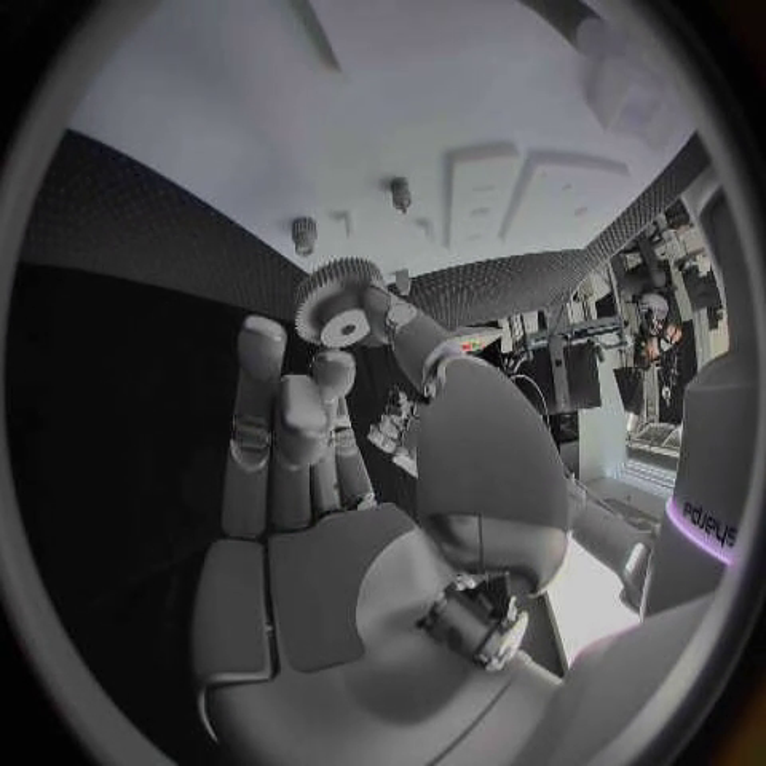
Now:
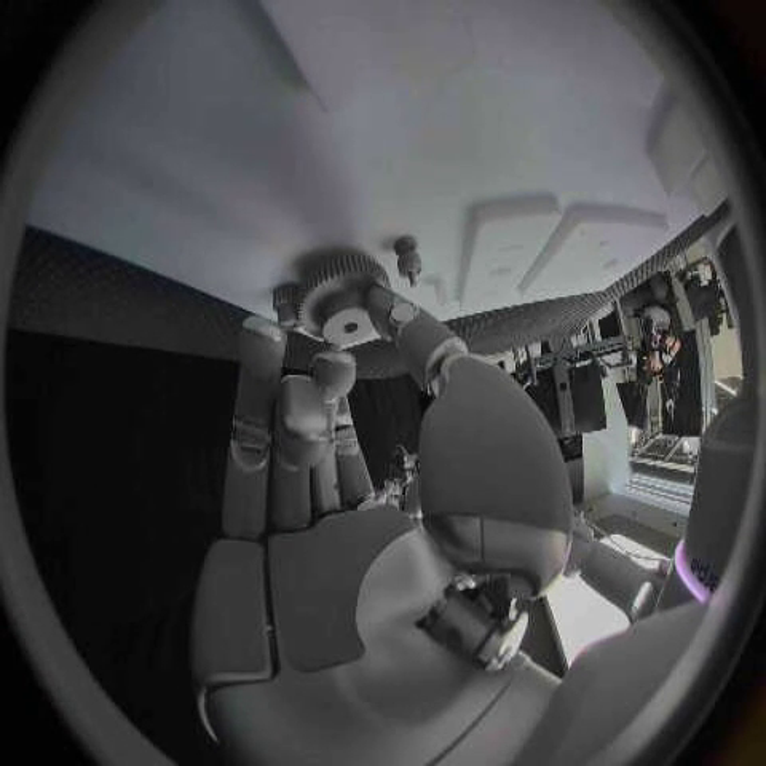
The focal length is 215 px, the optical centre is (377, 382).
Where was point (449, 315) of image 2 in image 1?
[440, 263]
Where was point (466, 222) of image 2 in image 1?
[445, 167]
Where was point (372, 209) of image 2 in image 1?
[373, 154]
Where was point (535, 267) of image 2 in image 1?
[510, 211]
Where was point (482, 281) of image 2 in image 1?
[465, 223]
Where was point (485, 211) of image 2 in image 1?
[458, 156]
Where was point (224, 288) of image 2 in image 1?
[251, 218]
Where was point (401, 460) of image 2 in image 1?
[396, 397]
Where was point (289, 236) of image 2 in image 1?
[310, 173]
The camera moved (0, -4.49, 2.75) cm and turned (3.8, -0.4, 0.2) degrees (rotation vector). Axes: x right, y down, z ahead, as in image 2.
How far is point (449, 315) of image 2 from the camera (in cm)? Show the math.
Match in image 1: (440, 263)
Lens distortion: too large to triangulate
Estimated depth ≈ 23.6 cm
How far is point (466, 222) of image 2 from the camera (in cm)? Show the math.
Match in image 1: (445, 167)
Lens distortion: too large to triangulate
Estimated depth ≈ 9.9 cm
